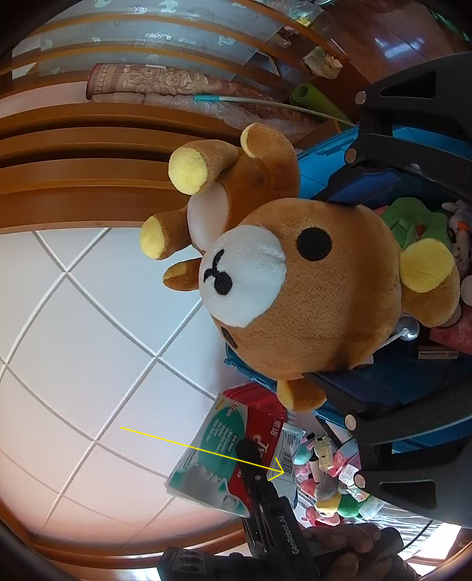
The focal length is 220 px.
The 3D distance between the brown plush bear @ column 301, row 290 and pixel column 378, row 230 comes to five centimetres.
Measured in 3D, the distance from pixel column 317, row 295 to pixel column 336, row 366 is four centimetres.
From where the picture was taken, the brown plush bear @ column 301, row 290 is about nine centimetres away.
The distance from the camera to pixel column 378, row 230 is nine centimetres.
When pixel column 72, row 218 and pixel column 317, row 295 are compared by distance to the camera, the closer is pixel column 317, row 295.
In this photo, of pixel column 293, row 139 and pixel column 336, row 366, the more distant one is pixel column 293, row 139.
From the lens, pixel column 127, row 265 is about sixty-seven centimetres away.
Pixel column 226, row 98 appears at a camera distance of seventy-one centimetres.
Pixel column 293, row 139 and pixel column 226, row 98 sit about forty centimetres from each other.
